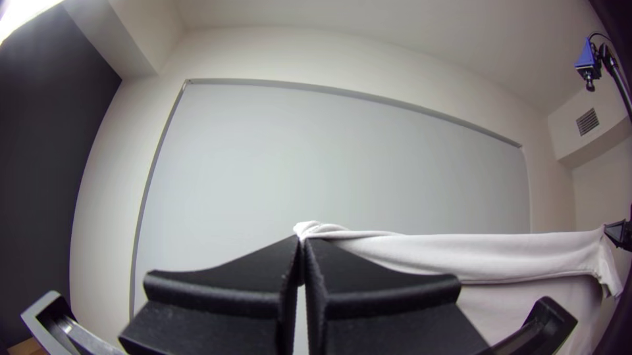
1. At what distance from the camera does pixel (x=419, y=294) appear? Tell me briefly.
The z-distance from the camera to pixel (x=419, y=294) is 0.037 metres.
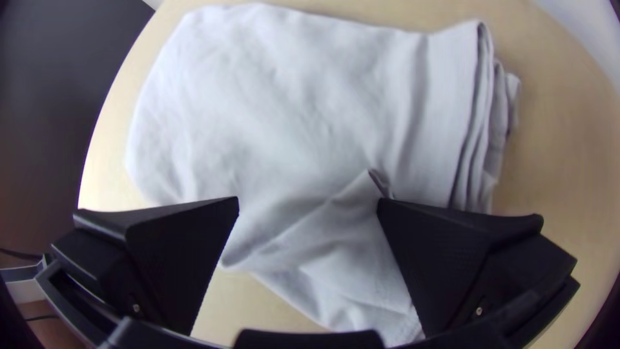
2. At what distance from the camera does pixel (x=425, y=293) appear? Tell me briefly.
The z-distance from the camera to pixel (x=425, y=293) is 0.062 metres.
